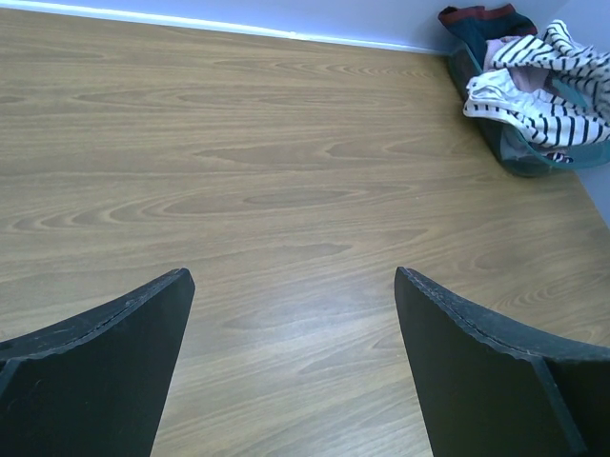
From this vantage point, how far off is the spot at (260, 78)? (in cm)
57.1 centimetres.
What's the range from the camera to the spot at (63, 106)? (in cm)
44.5 centimetres.
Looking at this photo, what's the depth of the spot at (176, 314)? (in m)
0.131 metres.
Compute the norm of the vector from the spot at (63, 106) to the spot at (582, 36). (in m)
0.935 metres.
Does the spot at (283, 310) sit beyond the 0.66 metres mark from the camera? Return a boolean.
False
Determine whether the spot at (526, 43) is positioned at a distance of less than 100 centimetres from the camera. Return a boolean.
True
